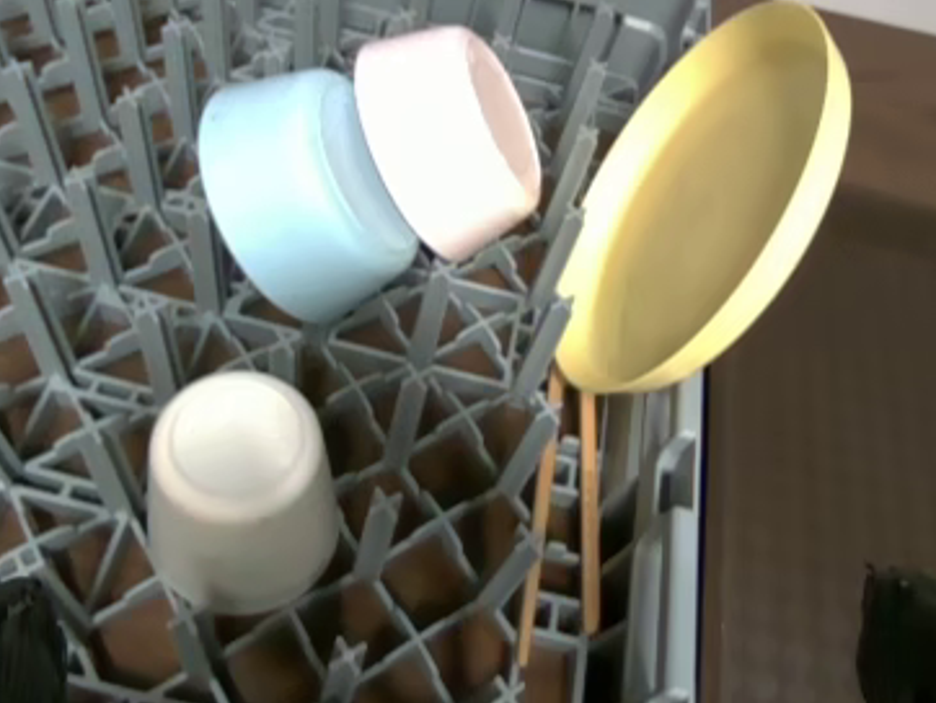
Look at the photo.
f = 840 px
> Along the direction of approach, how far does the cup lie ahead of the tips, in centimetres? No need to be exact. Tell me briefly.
Around 15 cm to go.
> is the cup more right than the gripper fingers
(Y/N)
N
